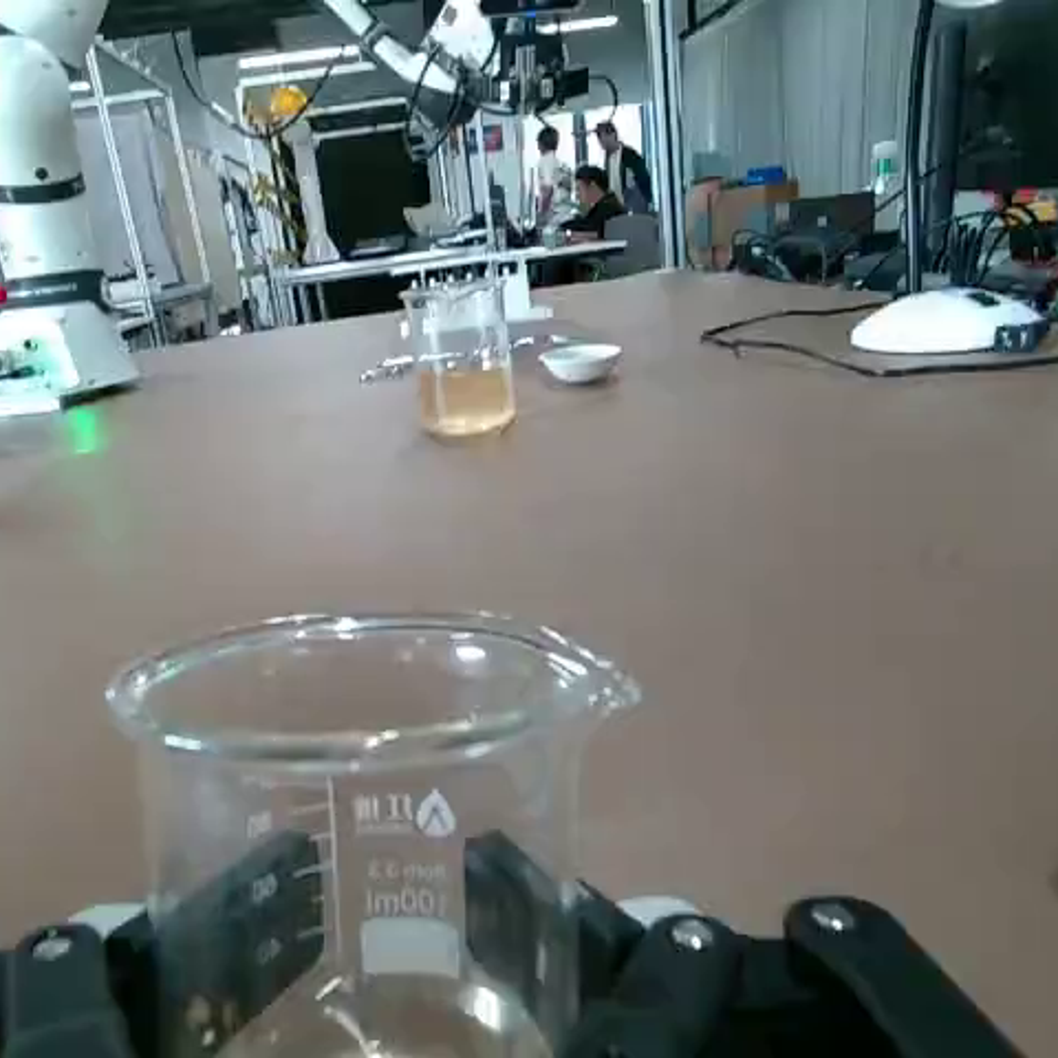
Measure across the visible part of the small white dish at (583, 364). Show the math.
Physical size: about 5.8 cm
Opposite edges: (545, 364), (616, 364)
Size in pixels = 616 - 545 = 71 px
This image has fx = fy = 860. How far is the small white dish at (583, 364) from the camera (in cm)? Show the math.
Distance = focal length * physical size / size in pixels = 860 * 5.8 / 71 = 70.3 cm
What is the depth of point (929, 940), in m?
0.16
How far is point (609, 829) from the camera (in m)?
0.20
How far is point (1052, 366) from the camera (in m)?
0.57
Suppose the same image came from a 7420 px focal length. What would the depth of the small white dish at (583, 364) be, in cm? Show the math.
Distance = focal length * physical size / size in pixels = 7420 * 5.8 / 71 = 606.1 cm
